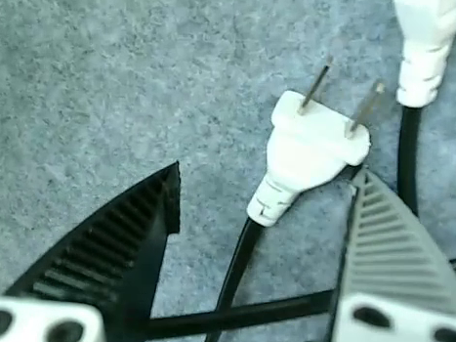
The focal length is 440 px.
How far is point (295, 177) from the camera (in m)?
0.116
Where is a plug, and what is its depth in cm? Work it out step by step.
Location: (314, 141)
Endpoints: (269, 138), (362, 163)
Size in pixels = sqrt((362 - 269)^2 + (163 - 138)^2) = 96 px
Physical size ≈ 2.4 cm
Depth = focal length * physical size / size in pixels = 440 * 2.4 / 96 = 11.0 cm
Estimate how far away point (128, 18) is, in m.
0.121
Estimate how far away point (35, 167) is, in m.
0.152
